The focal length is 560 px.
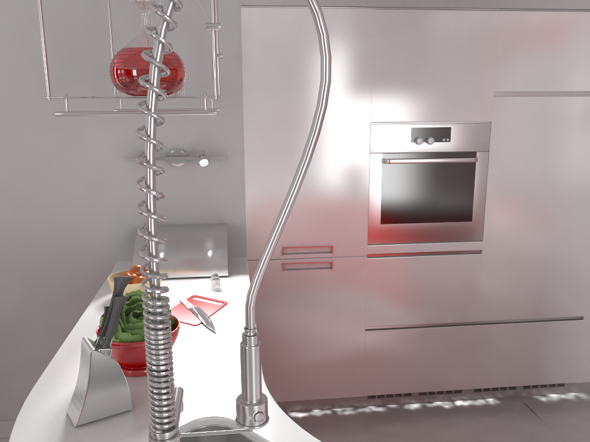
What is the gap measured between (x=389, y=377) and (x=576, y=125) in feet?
5.20

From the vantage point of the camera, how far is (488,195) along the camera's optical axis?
9.17 feet

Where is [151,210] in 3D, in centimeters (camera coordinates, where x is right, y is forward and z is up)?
(-17, 67, 1)

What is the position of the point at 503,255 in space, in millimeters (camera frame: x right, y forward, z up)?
(1068, 2868, -178)

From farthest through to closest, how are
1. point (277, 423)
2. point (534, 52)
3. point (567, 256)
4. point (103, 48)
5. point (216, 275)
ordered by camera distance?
point (567, 256), point (534, 52), point (103, 48), point (216, 275), point (277, 423)

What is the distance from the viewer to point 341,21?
254 cm

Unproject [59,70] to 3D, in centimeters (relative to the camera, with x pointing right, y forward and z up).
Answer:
(-103, 243, 66)

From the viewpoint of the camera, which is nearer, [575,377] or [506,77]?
[506,77]

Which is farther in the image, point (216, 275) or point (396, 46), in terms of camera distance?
point (396, 46)

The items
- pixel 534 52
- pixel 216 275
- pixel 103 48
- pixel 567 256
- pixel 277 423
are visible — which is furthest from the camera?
pixel 567 256

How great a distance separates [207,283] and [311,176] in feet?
2.41

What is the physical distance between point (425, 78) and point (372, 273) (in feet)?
3.21

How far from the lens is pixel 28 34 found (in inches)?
94.0

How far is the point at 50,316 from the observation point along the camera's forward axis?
2648mm

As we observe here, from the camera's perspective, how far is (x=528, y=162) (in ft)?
9.13

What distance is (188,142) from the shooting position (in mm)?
2561

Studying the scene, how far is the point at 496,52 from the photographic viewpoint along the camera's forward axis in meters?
2.65

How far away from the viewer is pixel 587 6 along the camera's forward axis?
8.72 feet

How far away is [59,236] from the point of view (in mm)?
2578

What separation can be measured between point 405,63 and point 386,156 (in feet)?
1.44

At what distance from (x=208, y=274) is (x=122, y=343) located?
0.93 m

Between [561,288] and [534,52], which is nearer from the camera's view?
[534,52]

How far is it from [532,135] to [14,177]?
2.46 meters
